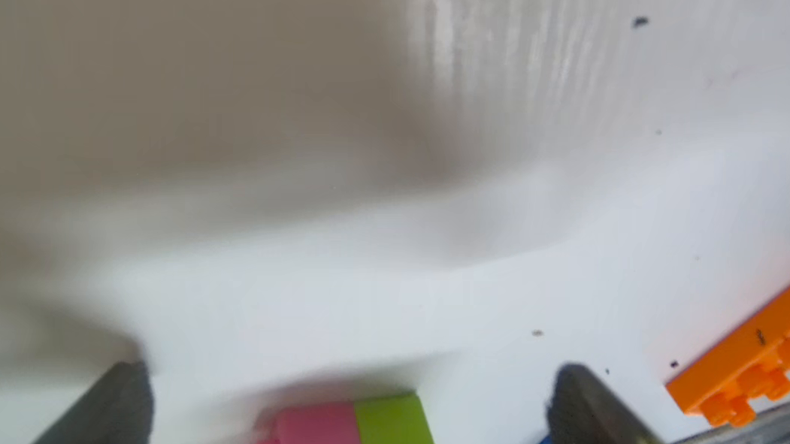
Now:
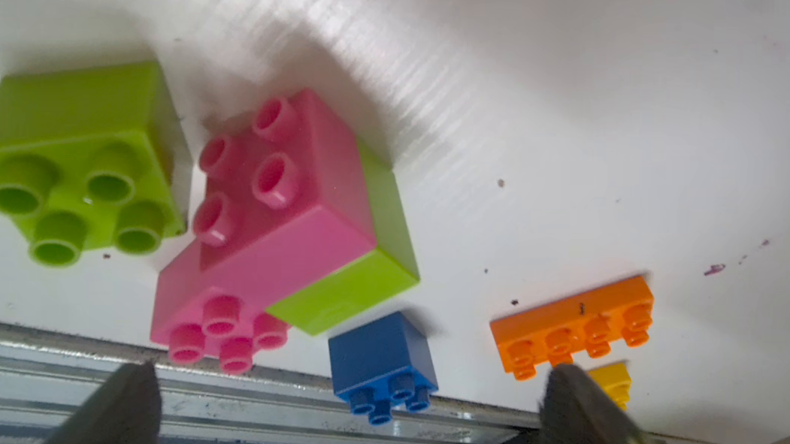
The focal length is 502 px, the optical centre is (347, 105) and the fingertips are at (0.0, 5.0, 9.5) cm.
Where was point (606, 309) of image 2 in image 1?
out of view
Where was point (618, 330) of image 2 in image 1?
out of view
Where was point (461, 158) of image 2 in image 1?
[477, 349]
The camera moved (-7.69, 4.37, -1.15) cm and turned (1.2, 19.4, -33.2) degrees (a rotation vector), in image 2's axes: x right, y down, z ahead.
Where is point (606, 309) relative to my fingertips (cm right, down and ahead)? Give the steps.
In image 1: out of view, so can't triangulate
Estimated depth ≈ 19.7 cm
Right of the camera ≈ 10.2 cm
Down from the camera ≈ 7.5 cm
From the fingertips = (right, down, depth) - fingertips = (10.2, 7.5, 19.7) - (0.0, 5.0, 9.5) = (10.2, 2.5, 10.2) cm
Between the fingers? no
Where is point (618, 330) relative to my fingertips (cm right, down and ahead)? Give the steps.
In image 1: out of view, so can't triangulate
Estimated depth ≈ 20.6 cm
Right of the camera ≈ 11.2 cm
Down from the camera ≈ 8.7 cm
From the fingertips = (right, down, depth) - fingertips = (11.2, 8.7, 20.6) - (0.0, 5.0, 9.5) = (11.2, 3.7, 11.1) cm
Between the fingers? no
